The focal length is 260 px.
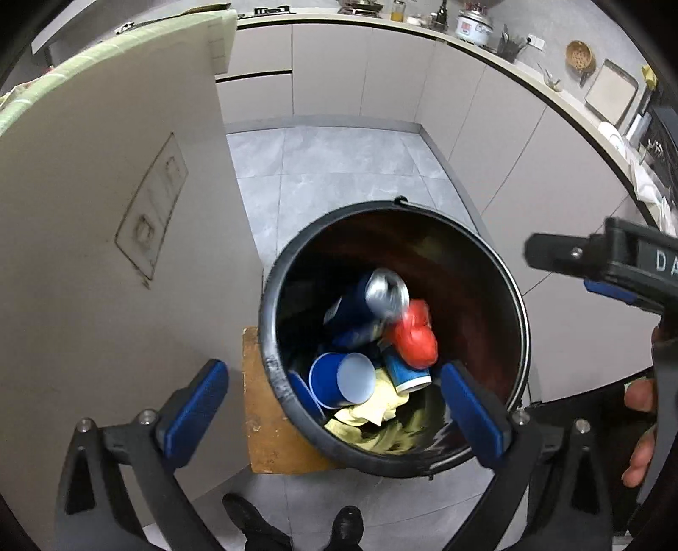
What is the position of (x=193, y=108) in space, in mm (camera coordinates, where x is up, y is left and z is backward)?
(279, 212, -286)

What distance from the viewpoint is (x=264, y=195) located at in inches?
45.13

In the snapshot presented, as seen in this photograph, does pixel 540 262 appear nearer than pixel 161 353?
Yes

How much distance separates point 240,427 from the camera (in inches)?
19.25

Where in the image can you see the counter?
[521, 68]

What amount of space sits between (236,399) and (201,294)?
266 millimetres

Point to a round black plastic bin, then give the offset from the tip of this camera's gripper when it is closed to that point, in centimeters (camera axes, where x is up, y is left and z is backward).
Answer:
(271, 321), offset (1.2, 4.2, -4.9)

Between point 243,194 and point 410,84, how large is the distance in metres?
1.215

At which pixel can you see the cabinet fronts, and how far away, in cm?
(326,71), 109.9 cm

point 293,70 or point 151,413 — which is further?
point 293,70

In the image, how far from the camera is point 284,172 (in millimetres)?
1229

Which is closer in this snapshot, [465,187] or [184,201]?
[184,201]

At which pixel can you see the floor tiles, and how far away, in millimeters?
(339,169), 1260 millimeters

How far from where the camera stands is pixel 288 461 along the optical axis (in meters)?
0.327

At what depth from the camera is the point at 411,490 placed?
0.624m

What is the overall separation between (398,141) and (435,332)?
5.028 ft

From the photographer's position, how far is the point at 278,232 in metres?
1.047

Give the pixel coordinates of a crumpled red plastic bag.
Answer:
(418, 334)

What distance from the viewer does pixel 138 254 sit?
205 mm

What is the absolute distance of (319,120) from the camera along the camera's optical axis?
1424mm

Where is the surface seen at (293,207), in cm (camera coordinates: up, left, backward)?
(36.7, 16.9, -111.6)

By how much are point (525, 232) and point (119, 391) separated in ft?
3.784
